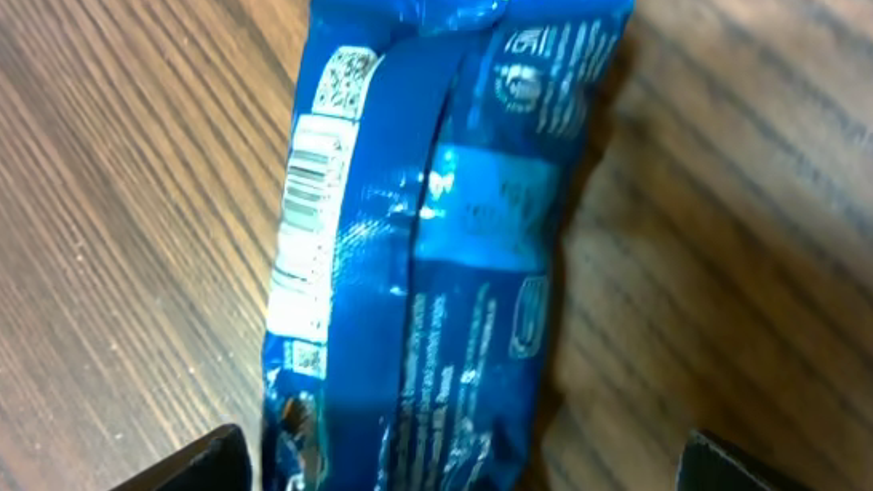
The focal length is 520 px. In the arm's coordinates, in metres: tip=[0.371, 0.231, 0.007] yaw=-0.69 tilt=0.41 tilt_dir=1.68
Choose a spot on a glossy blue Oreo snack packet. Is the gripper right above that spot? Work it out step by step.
Glossy blue Oreo snack packet: at (454, 66)
Spot straight below the gripper: (461, 455)
Offset right in the image ~ 0.001 m
Offset up in the image ~ 0.066 m
Image right, in the arm's axes = (cos(yaw), sin(yaw)) = (cos(-0.69), sin(-0.69)) = (0.771, -0.637)
Image up, in the arm's axes = (-sin(yaw), cos(yaw)) = (0.637, 0.771)
Move = offset right * image right + offset up * image up = 0.001 * (0.771, -0.637) + 0.066 * (0.637, 0.771) = (0.043, 0.050) m
Target = tip + move = (0.371, 0.231) + (0.043, 0.050) = (0.414, 0.281) m
Distance to move = sqrt(0.043**2 + 0.050**2) = 0.066 m
Lined up (within 0.02 m)? 0.066 >= 0.02, so no
